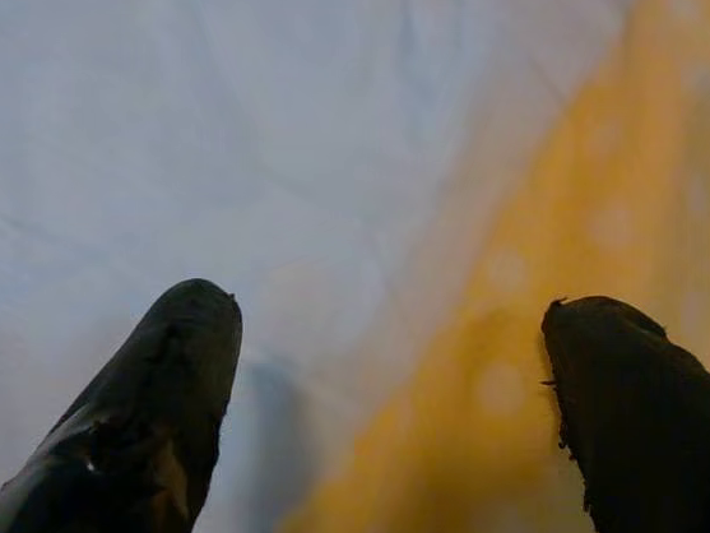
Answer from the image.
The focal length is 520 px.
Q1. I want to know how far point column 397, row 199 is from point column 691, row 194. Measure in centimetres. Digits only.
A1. 7.6

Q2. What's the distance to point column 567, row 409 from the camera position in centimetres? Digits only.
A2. 9.0

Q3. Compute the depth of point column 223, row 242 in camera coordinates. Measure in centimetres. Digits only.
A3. 15.0

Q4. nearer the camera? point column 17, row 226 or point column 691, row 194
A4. point column 691, row 194

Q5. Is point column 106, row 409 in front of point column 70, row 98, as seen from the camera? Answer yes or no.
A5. yes

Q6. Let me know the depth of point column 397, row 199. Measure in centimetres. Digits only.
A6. 15.7

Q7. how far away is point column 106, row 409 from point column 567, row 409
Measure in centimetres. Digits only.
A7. 7.3

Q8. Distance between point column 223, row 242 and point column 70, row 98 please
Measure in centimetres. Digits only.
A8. 7.9

